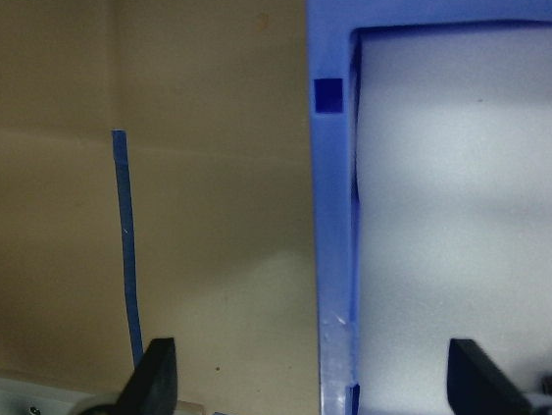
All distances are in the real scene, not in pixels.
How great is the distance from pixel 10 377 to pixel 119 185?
0.24 meters

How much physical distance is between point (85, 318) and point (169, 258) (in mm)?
100

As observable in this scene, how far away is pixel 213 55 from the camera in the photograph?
0.881 feet

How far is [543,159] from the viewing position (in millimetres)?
252

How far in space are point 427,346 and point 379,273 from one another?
0.06 meters

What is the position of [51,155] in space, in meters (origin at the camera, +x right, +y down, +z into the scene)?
(-0.157, -0.036, 0.314)

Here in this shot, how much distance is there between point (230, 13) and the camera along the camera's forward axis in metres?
0.26

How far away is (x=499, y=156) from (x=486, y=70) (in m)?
0.05

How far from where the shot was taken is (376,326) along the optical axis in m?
0.31

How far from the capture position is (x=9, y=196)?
33.3cm

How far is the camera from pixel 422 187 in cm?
27.2

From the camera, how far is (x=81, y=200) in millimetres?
323

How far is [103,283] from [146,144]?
0.397 ft

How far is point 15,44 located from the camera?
0.29 meters

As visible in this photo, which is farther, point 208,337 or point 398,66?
point 208,337

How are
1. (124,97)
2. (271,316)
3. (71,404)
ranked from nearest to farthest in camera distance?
(124,97), (271,316), (71,404)

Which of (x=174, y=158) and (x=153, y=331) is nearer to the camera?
(x=174, y=158)

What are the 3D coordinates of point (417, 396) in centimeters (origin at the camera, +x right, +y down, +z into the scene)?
(10.0, 13.5, 32.5)

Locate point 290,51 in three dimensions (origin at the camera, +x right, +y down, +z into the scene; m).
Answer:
(0.008, -0.089, 0.260)

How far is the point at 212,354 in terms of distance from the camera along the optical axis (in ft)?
1.17

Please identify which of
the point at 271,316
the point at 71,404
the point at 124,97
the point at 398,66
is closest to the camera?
the point at 398,66

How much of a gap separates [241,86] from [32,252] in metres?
0.21

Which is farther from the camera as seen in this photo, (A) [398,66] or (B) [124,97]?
(B) [124,97]
